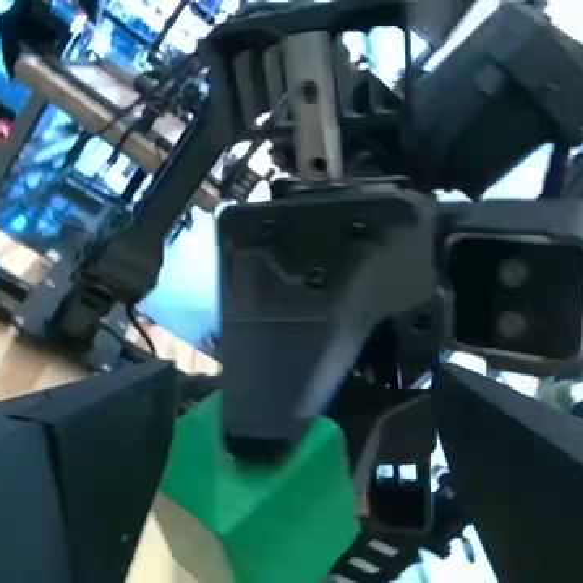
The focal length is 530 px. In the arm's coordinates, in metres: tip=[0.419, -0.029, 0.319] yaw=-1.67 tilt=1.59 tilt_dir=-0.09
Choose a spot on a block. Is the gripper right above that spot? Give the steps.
Block: pixel (266, 485)
Going straight down, the gripper lands at: (303, 387)
Gap right in the image ~ -0.001 m
Gap up in the image ~ -0.019 m
Image right, in the arm's axes = (cos(yaw), sin(yaw)) = (cos(-1.67), sin(-1.67)) = (-0.099, -0.995)
Image up, in the arm's axes = (-sin(yaw), cos(yaw)) = (0.995, -0.099)
Move = gap right * image right + gap up * image up = -0.001 * (-0.099, -0.995) + (-0.019) * (0.995, -0.099) = (-0.019, 0.003) m
Goal = tip + move = (0.419, -0.029) + (-0.019, 0.003) = (0.400, -0.026) m
Distance to move = sqrt((-0.019)**2 + 0.003**2) = 0.019 m
Lined up (within 0.02 m)? 0.019 < 0.02, so yes
